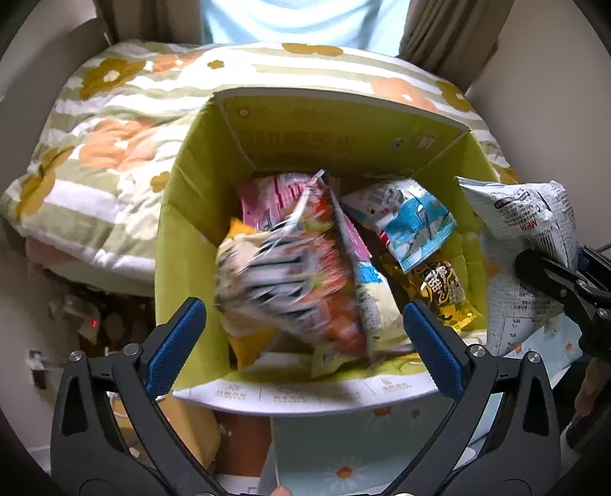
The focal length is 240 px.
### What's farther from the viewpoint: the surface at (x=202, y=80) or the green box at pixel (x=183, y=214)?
the surface at (x=202, y=80)

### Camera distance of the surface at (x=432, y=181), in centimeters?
around 28.2 centimeters

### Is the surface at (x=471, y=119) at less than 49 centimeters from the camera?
nope

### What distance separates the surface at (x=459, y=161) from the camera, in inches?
around 9.3 inches

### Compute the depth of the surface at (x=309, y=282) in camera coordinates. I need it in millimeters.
around 147 millimeters

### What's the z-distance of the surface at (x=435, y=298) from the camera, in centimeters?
around 20.6 centimeters

